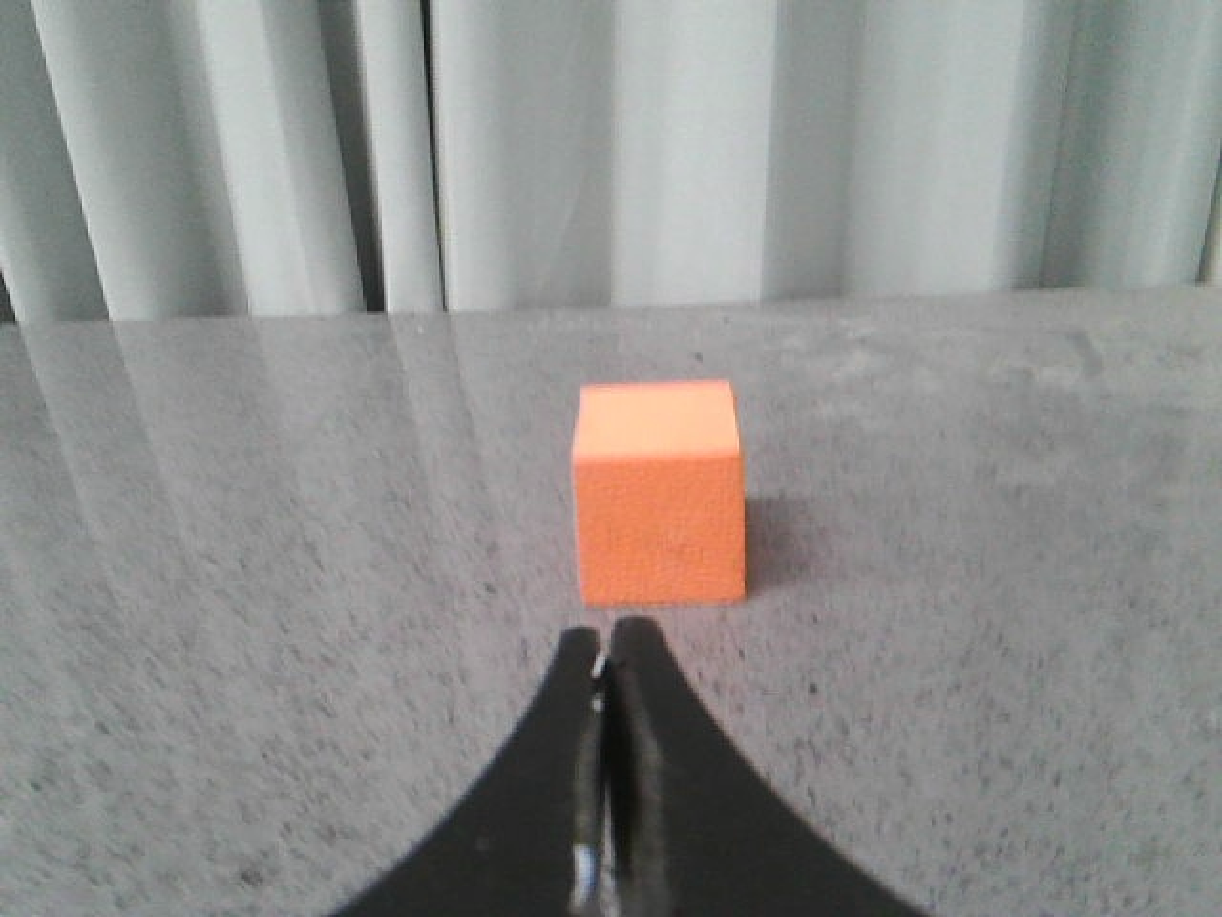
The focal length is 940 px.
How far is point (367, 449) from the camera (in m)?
0.478
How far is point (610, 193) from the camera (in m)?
0.667
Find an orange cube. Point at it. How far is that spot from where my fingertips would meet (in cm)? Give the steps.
Where the fingertips would meet: pixel (628, 694), depth ≈ 11.7 cm
Orange cube: pixel (659, 501), depth ≈ 32.4 cm
Forward = object depth − fingertip depth = 32.4 − 11.7 = 20.7 cm
Right of the fingertips ≈ 1.6 cm
Down from the fingertips ≈ -0.9 cm
Total distance = √(forward² + right² + down²) = √(20.7² + 1.6² + (-0.9)²) = 20.8 cm
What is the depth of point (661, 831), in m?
0.071
